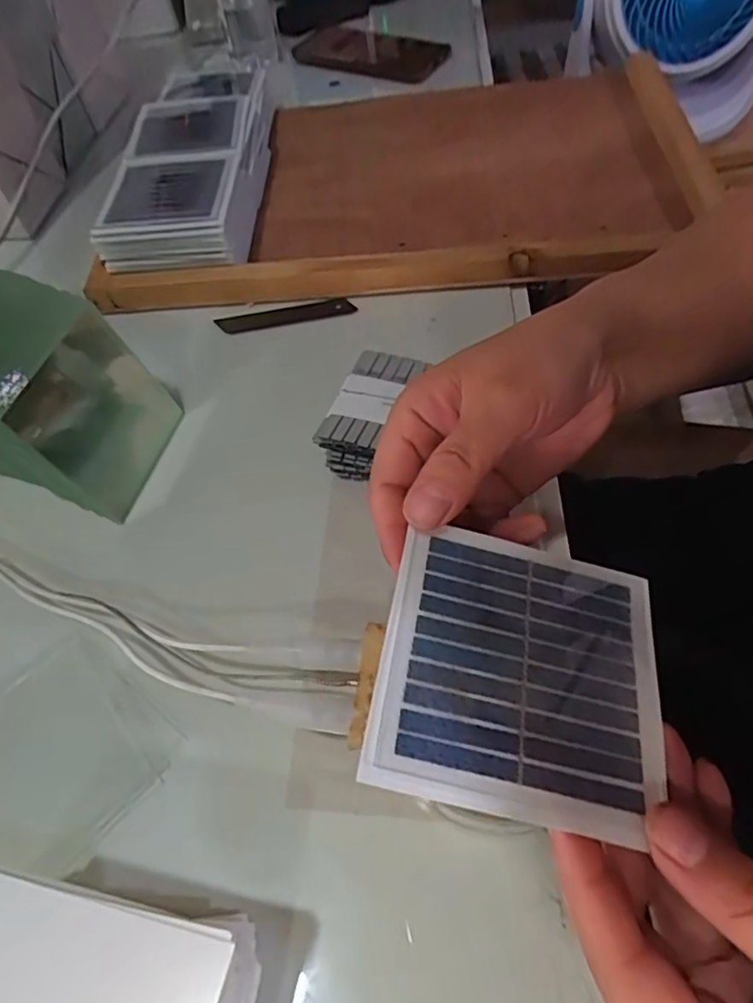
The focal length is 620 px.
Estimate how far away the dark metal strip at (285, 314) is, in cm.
45.6
